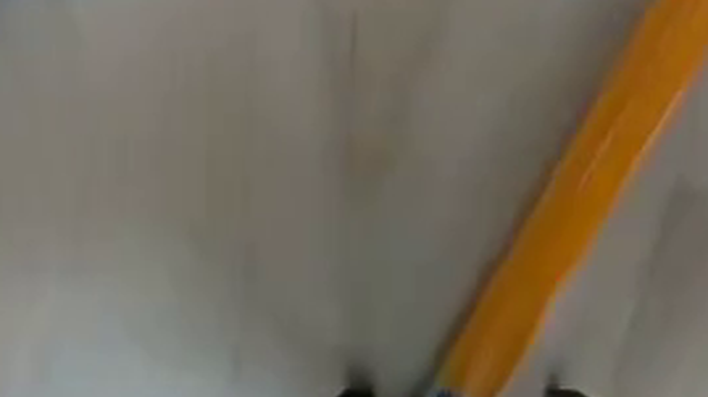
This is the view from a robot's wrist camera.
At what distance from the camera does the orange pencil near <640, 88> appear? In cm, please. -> 8.6 centimetres from the camera.
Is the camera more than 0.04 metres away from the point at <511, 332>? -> Yep
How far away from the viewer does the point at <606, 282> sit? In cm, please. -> 9.8 centimetres or so.
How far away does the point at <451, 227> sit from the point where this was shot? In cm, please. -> Somewhere near 9.4 centimetres.
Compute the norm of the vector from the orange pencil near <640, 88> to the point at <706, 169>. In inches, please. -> It's about 0.6 inches.
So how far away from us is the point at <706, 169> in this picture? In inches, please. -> 3.7 inches, roughly.
